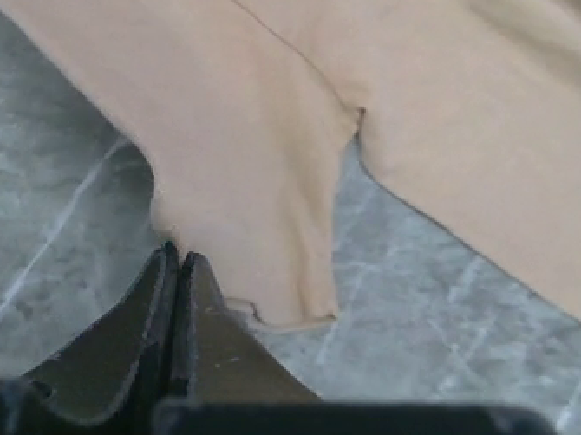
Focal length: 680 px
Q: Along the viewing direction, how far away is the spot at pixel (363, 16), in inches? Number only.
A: 12.1
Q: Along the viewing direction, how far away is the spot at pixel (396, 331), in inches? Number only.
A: 13.4
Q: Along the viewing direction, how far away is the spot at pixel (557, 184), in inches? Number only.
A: 14.7
